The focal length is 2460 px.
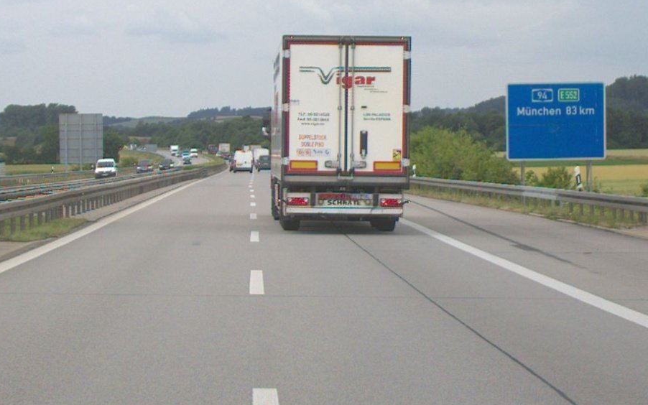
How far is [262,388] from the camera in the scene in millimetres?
16610

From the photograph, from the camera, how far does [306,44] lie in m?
48.4

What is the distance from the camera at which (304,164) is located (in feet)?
159

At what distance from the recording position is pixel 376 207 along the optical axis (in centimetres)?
4901

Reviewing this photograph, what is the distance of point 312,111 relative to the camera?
4845 cm
